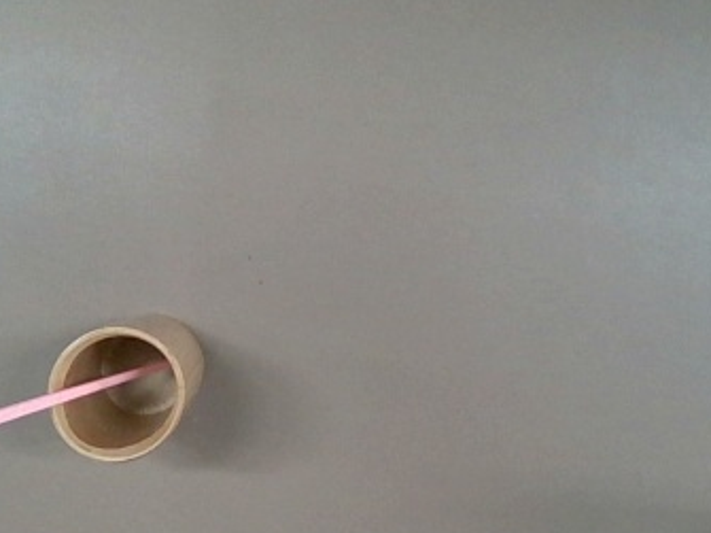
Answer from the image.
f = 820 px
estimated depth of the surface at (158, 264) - 59.5 cm
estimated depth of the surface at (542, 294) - 61.9 cm
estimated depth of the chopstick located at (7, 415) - 41.0 cm
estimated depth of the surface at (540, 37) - 61.5 cm
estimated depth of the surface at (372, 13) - 60.5 cm
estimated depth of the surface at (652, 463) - 62.9 cm
